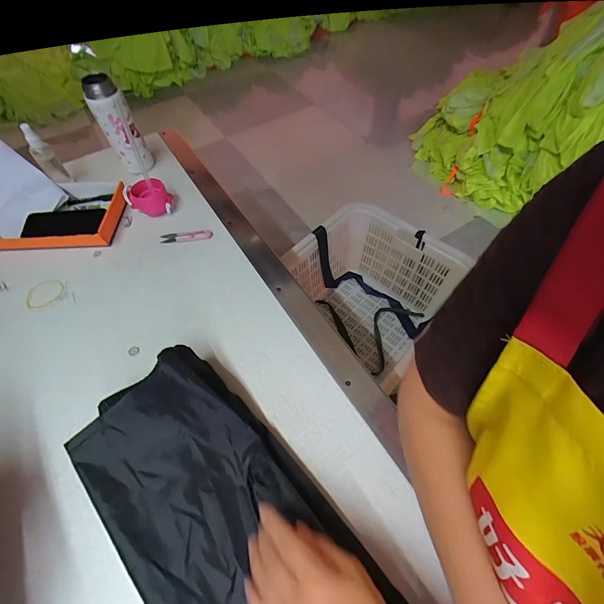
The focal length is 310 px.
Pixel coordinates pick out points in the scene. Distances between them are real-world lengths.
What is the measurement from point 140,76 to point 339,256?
207.9cm

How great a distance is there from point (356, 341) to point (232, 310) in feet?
3.08

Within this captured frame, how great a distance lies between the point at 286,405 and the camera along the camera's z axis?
1.444 feet

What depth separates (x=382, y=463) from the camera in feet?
1.30

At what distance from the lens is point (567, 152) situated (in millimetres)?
1451

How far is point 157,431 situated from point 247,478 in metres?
0.12

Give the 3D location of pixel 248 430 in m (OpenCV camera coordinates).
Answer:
(-0.066, 0.157, 0.379)

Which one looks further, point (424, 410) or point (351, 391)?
point (351, 391)

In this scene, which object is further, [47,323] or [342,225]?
[342,225]

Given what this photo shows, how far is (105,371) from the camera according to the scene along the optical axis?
0.48 m

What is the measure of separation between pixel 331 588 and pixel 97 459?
10.75 inches

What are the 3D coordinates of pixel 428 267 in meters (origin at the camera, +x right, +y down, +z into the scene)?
(0.513, -0.140, 1.256)

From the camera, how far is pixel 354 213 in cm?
126.2

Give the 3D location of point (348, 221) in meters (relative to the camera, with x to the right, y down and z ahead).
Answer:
(0.193, -0.332, 1.277)

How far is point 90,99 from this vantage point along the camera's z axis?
602 mm

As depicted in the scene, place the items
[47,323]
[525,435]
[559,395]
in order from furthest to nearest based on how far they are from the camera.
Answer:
1. [47,323]
2. [525,435]
3. [559,395]

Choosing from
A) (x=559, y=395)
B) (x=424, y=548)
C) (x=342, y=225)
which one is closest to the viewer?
(x=559, y=395)

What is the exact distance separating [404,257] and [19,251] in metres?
1.22

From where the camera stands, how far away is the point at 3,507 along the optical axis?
0.38 m

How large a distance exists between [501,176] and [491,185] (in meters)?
0.07

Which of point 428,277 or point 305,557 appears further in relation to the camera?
point 428,277

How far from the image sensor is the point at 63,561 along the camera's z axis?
1.165 ft

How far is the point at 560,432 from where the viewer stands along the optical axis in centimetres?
17.1
